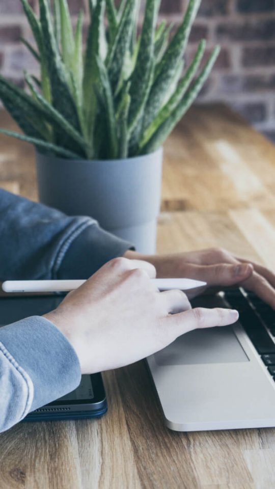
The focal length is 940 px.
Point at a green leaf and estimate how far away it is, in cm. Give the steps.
Pixel: (180, 108)
Endpoints: (144, 154), (219, 47)
Size in pixels = sqrt((219 - 144)^2 + (154 - 47)^2) = 131 px
Actual size ≈ 15.1 cm
Depth = focal length * actual size / size in pixels = 940 * 15.1 / 131 = 108.4 cm
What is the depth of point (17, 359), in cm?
77.9
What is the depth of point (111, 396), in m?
0.85
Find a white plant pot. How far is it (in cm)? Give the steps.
Pixel: (107, 193)
Endpoints: (37, 171), (158, 209)
Size in pixels = sqrt((158 - 37)^2 + (209 - 171)^2) = 127 px
Actual size ≈ 14.7 cm
Depth = focal length * actual size / size in pixels = 940 * 14.7 / 127 = 108.8 cm
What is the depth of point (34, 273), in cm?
101.6
